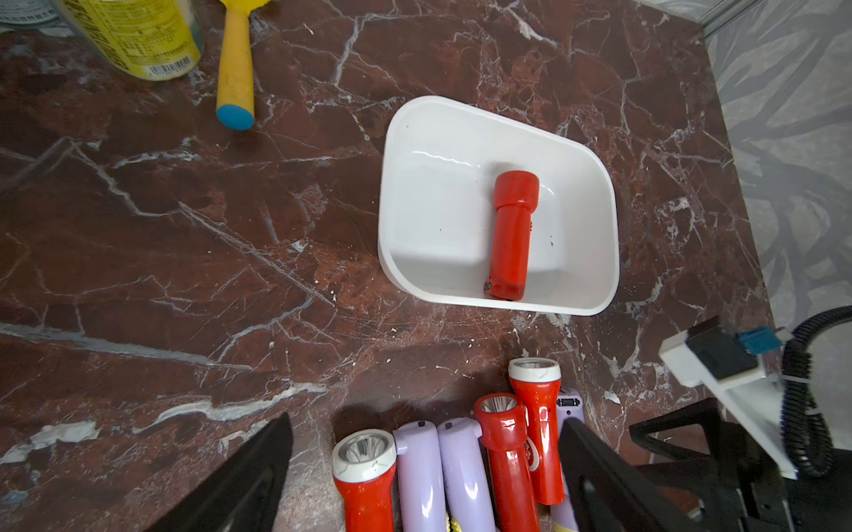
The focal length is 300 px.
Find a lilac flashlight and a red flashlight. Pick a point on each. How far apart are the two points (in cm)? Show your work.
Lilac flashlight: pixel (468, 497), depth ≈ 24.4 cm
Red flashlight: pixel (365, 451), depth ≈ 23.0 cm
Offset across the image ≈ 9.3 cm
Depth offset = 24.4 - 23.0 = 1.4 cm
Total distance = sqrt(offset across the image^2 + depth offset^2) = sqrt(9.3^2 + 1.4^2) = 9.4 cm
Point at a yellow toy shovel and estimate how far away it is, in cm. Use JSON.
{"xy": [235, 96], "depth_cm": 22.7}
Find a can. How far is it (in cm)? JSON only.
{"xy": [146, 36], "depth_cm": 20.6}
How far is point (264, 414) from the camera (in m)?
0.233
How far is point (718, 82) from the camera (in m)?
0.612
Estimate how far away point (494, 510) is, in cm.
27.4
